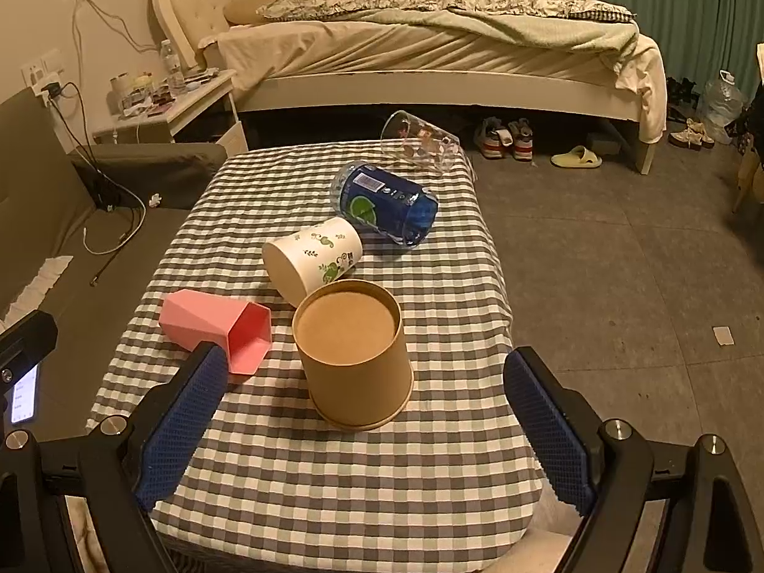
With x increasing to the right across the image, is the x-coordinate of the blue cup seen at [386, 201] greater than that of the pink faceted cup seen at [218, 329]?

yes

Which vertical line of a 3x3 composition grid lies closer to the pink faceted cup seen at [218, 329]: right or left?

left

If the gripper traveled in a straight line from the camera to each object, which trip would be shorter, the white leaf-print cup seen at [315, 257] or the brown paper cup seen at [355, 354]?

the brown paper cup

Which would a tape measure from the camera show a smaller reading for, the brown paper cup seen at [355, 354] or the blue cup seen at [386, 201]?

the brown paper cup

